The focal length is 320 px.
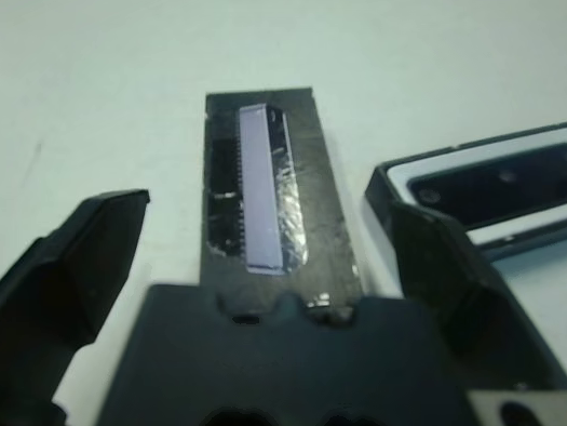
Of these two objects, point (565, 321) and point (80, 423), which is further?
point (565, 321)

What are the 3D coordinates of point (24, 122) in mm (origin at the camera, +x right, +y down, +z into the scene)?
(-152, -53, 181)

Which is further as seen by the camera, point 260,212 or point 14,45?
point 14,45

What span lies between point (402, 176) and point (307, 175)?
0.04 meters

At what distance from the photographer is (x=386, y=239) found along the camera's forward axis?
0.14 m

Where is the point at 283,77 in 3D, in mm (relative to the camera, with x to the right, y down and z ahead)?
(0, -86, 209)

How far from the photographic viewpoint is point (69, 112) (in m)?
0.18

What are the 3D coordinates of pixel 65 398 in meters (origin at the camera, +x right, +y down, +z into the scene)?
(-0.078, 0.066, 0.105)

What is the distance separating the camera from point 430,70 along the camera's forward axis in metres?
0.22

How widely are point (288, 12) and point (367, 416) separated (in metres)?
0.28

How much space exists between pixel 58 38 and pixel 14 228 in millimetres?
169

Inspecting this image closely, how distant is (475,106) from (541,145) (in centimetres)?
5.9

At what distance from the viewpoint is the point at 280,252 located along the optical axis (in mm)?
109

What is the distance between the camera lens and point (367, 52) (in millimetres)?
227

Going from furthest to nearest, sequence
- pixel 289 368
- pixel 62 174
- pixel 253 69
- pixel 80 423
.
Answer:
pixel 253 69, pixel 62 174, pixel 80 423, pixel 289 368

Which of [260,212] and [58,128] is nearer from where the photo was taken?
[260,212]

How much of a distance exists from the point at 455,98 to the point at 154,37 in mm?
206

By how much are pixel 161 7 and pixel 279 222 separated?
0.24 metres

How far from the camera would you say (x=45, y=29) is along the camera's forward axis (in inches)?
9.38

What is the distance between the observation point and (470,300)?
6.9cm

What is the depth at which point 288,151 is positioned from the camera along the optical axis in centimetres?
13.6

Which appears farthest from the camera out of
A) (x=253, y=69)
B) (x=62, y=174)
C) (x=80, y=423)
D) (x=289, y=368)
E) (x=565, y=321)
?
(x=253, y=69)

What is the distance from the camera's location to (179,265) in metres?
0.14
